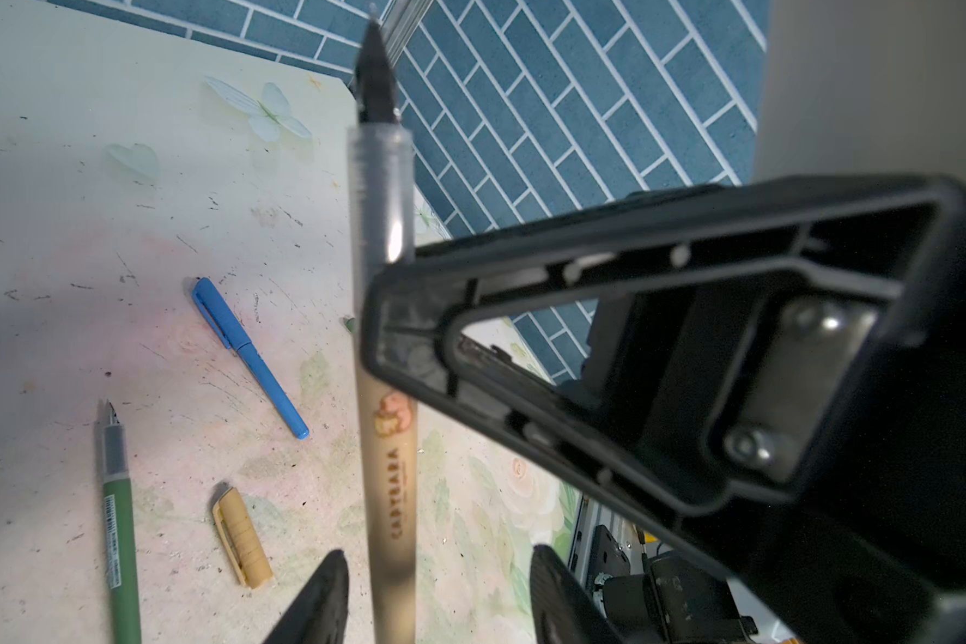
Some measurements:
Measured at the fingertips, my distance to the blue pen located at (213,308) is 0.257 m.
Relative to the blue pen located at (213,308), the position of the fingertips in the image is lower.
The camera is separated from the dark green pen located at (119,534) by 0.188 m.
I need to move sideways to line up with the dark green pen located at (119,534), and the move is 0.165 m to the left.
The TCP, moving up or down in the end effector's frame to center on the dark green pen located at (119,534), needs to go 0.078 m down.
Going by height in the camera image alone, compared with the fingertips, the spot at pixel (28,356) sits higher.
